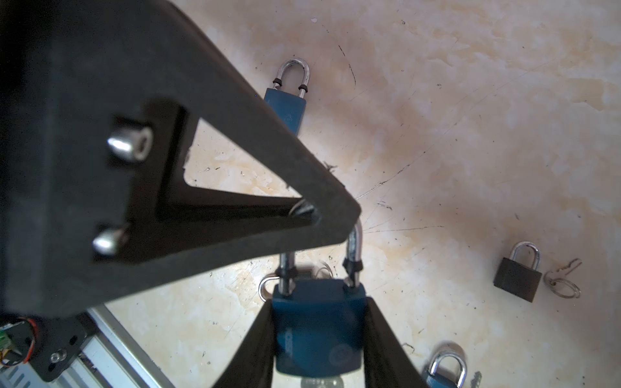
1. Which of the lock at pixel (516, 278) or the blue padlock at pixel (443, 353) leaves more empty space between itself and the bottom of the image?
the lock
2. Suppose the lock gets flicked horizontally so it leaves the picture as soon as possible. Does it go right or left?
right
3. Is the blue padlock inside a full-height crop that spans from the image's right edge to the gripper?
yes
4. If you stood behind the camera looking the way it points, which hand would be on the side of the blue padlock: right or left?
right
